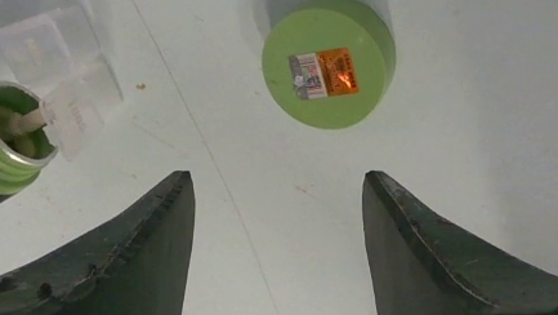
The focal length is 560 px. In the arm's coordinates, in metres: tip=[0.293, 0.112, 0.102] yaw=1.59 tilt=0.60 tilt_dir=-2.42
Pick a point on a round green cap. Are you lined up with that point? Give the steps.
Round green cap: pixel (330, 53)
Spot straight below the gripper: (354, 90)
Offset right in the picture ≈ -0.009 m
Offset up in the picture ≈ 0.014 m
Picture right, in the arm's axes = (cos(yaw), sin(yaw)) = (cos(1.59), sin(1.59)) = (-0.019, 1.000)
Picture up, in the arm's axes = (-sin(yaw), cos(yaw)) = (-1.000, -0.019)
Move = offset right · picture right + offset up · picture up = -0.009 · (-0.019, 1.000) + 0.014 · (-1.000, -0.019) = (-0.014, -0.009) m
Goal = tip + move = (0.293, 0.112) + (-0.014, -0.009) = (0.279, 0.103) m
Length of the move = √((-0.014)² + (-0.009)²) = 0.017 m
Lined up (within 0.02 m)? 0.017 < 0.02, so yes
